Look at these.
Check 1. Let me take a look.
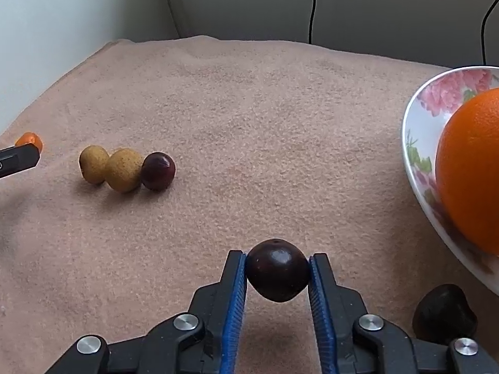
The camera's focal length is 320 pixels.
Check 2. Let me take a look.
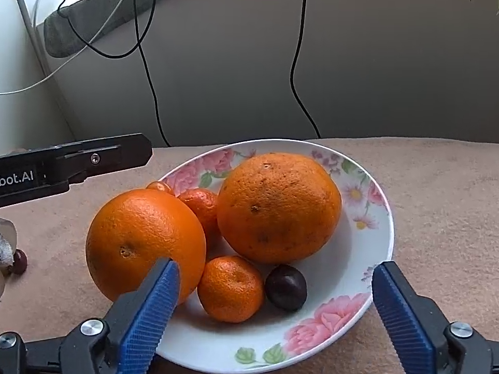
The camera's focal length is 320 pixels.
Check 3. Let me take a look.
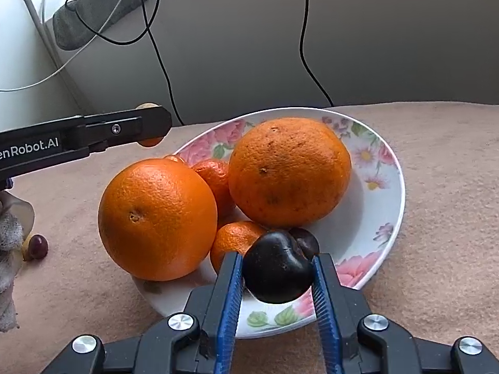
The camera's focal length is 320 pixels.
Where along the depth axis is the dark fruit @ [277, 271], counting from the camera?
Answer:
~108 mm
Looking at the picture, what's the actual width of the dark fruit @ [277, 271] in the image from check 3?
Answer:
~26 mm
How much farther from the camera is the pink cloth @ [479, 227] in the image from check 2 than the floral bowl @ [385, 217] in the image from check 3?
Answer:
31 mm
